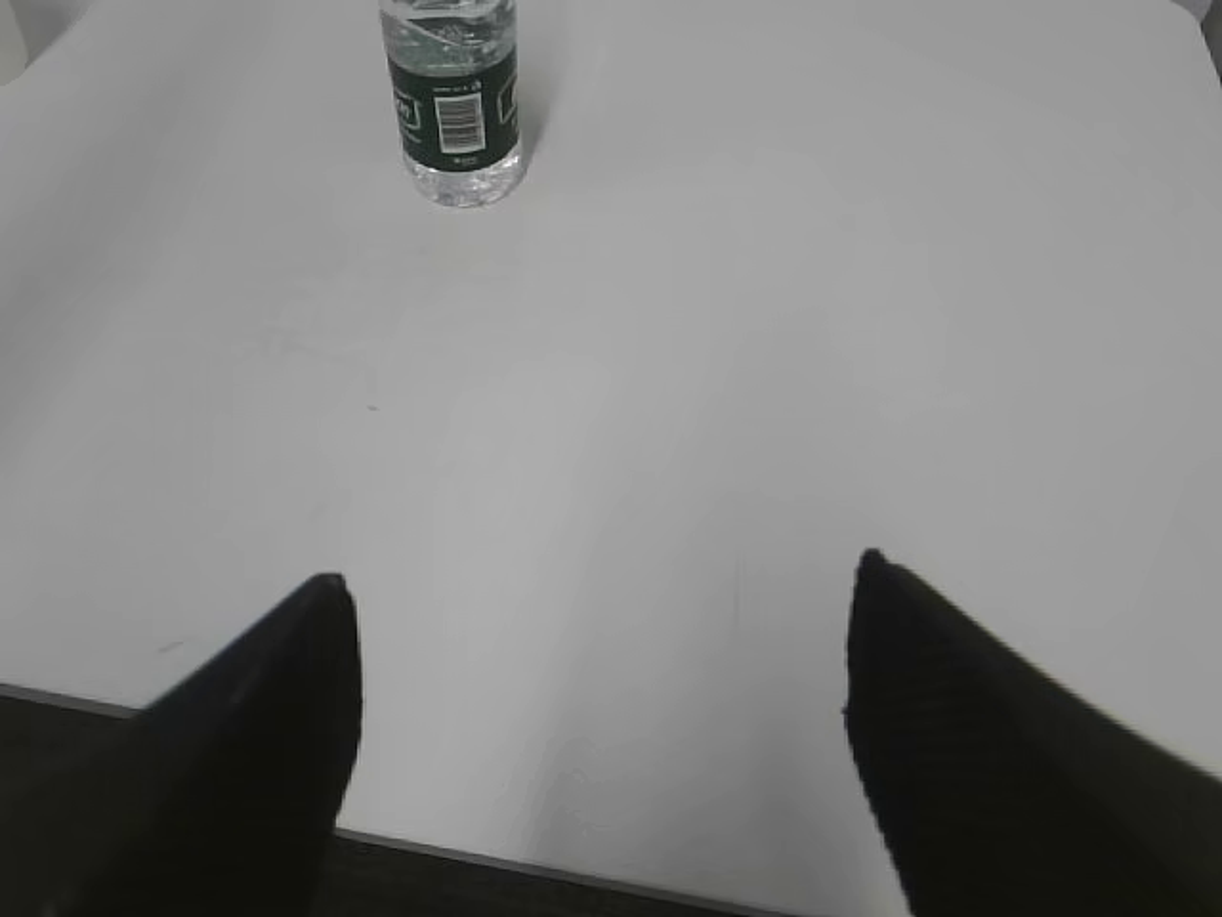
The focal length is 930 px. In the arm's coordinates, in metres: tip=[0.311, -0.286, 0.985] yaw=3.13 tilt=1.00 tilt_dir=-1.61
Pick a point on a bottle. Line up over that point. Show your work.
Bottle: at (451, 48)
Going straight down, the gripper lands at: (564, 860)
Error right in the image ≈ -0.056 m
Error up in the image ≈ 0.316 m
Image right, in the arm's axes = (cos(yaw), sin(yaw)) = (cos(3.13), sin(3.13)) = (-1.000, 0.012)
Image up, in the arm's axes = (-sin(yaw), cos(yaw)) = (-0.012, -1.000)
Move = error right × image right + error up × image up = -0.056 × (-1.000, 0.012) + 0.316 × (-0.012, -1.000) = (0.052, -0.317) m
New position = tip + move = (0.311, -0.286) + (0.052, -0.317) = (0.363, -0.603) m
Length of the move = √(0.052² + (-0.317)²) = 0.321 m
Lined up before the move (within 0.02 m)? 0.321 ≥ 0.02, so no
